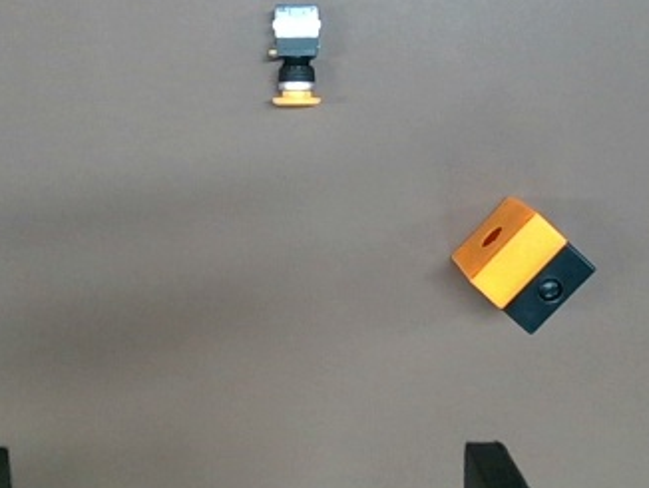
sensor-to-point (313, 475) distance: 703mm
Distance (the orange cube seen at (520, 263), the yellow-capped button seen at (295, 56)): 231mm
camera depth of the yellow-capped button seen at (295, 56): 588mm
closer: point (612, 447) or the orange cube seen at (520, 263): the orange cube seen at (520, 263)
